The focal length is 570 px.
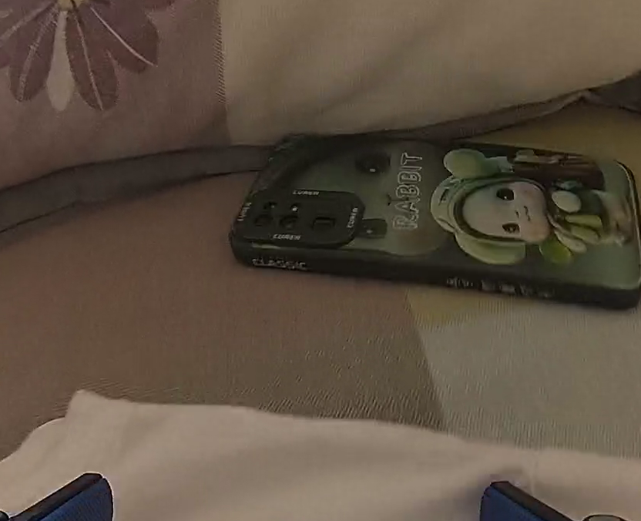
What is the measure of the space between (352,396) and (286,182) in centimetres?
10.6

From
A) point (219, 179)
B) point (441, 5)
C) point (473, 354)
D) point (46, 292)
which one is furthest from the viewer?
point (219, 179)

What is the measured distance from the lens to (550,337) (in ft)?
0.582

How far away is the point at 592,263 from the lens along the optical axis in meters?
0.188

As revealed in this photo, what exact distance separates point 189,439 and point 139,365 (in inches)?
1.90

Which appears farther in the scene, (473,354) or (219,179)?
(219,179)

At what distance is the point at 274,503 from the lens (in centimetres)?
14.7

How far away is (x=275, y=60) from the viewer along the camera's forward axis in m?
0.225

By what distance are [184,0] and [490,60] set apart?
126mm

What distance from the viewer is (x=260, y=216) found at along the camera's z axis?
234mm

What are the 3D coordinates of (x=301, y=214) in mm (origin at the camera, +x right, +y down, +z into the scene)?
(-7, -18, 228)

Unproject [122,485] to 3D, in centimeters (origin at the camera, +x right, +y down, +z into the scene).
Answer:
(-6.0, 6.7, 15.7)

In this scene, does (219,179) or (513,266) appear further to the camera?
(219,179)

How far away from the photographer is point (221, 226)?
0.820 ft

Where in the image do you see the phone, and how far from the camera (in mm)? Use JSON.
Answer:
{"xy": [441, 222], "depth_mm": 212}

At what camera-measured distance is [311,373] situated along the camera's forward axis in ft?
0.604

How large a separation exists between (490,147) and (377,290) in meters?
0.086

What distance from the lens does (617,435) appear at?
144 millimetres
